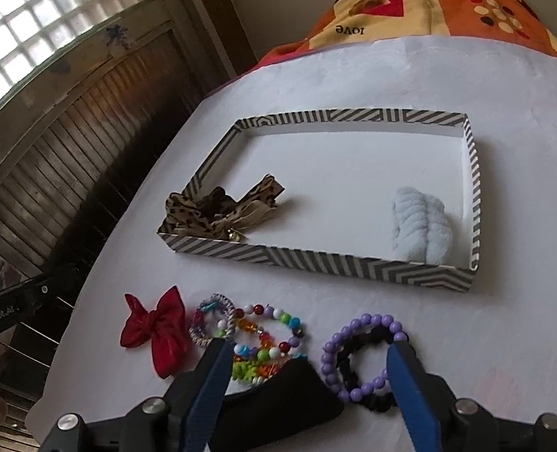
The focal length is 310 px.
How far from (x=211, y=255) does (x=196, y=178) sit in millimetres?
119

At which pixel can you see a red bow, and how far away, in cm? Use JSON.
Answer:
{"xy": [159, 325], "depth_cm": 28.0}

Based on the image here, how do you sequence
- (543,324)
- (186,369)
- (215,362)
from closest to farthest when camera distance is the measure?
(215,362), (543,324), (186,369)

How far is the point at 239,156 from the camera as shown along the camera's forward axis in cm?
45.2

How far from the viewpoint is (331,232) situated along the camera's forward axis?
30.3 cm

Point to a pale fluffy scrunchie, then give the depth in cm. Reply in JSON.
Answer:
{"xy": [422, 226], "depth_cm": 22.4}

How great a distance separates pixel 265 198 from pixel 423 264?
0.625 feet

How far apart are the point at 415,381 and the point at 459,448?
29 millimetres

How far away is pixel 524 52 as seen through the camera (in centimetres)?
33.8

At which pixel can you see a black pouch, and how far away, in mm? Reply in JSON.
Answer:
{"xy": [274, 405], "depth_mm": 182}

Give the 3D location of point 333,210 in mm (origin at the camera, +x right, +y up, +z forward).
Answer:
(57, 17, 321)

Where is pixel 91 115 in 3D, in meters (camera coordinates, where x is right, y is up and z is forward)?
(-0.366, 0.226, 0.498)

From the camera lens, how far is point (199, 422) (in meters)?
0.073

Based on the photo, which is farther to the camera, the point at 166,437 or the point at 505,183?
the point at 505,183

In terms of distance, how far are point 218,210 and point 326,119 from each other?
19.1cm

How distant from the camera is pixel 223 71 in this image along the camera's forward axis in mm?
837

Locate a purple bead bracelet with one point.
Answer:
(360, 360)

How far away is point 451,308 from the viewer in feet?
0.699

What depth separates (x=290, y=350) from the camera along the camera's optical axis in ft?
0.783

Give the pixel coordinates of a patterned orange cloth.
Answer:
(422, 6)

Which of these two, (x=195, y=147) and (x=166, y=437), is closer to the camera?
(x=166, y=437)

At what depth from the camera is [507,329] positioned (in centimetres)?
18.3

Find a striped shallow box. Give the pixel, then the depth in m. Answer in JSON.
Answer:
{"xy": [320, 264], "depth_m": 0.261}
